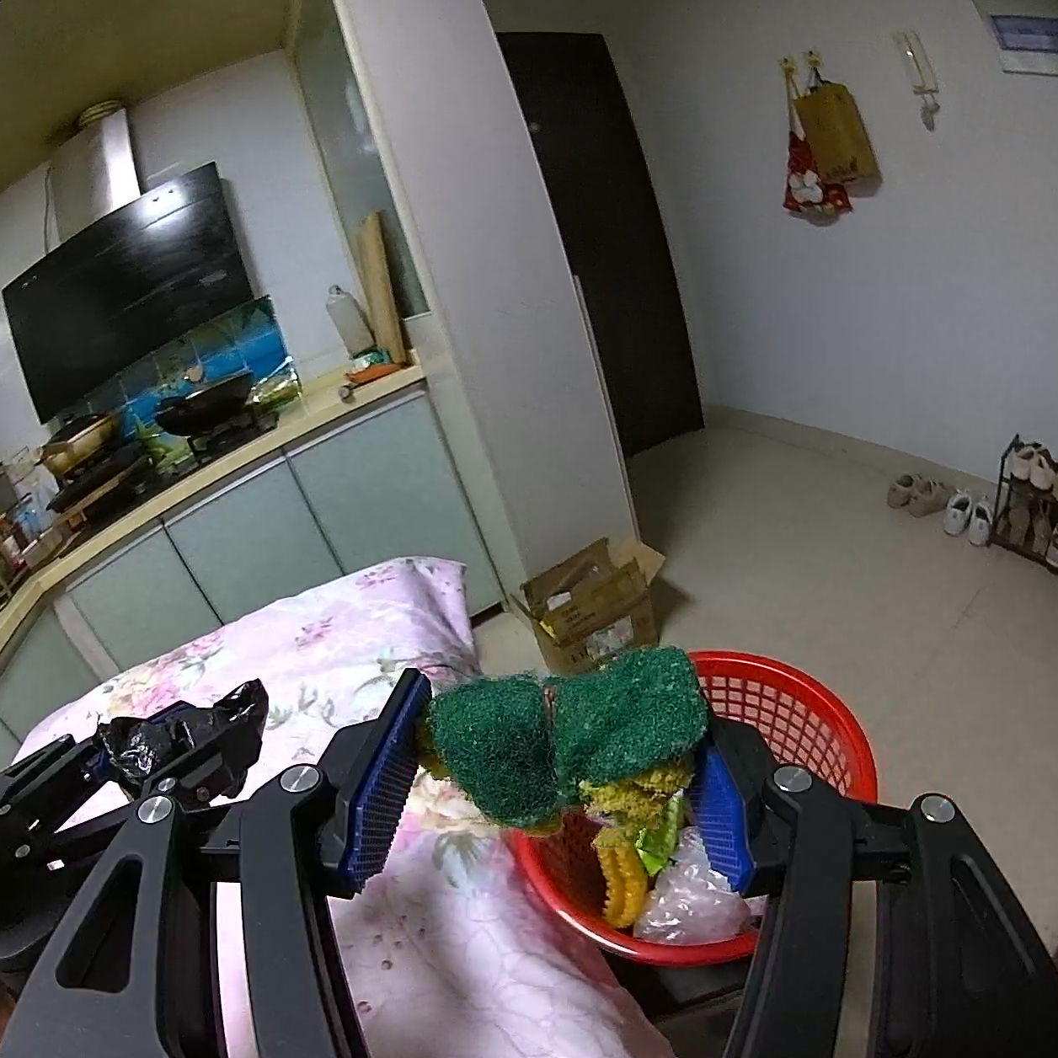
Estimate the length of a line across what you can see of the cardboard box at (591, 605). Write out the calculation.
Actual size: about 29.1 cm
Opposite edges: (534, 628), (650, 582)
Apparent size = sqrt((650 - 534)^2 + (628 - 582)^2) = 125 px
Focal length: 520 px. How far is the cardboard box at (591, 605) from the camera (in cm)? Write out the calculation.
Distance from the camera = focal length * actual size / apparent size = 520 * 29.1 / 125 = 121.1 cm
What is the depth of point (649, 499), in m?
1.939
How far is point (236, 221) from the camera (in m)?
1.206
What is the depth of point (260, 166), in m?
1.158
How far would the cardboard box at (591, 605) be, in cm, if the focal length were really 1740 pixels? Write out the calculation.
Distance from the camera = focal length * actual size / apparent size = 1740 * 29.1 / 125 = 405.1 cm
